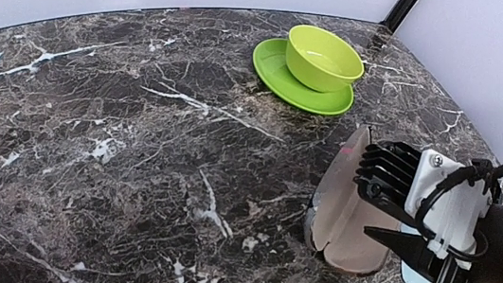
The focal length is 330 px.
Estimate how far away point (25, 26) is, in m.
0.330
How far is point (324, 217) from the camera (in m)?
0.274
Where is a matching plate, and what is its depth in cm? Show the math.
Location: (284, 76)
Edges: (255, 47), (340, 113)
Size in the image = sqrt((340 - 255)**2 + (113 - 47)**2) = 108 px
Actual size ~ 14.2 cm
Depth = focal length * actual size / size in the image = 330 * 14.2 / 108 = 43.4 cm
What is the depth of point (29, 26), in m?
0.333
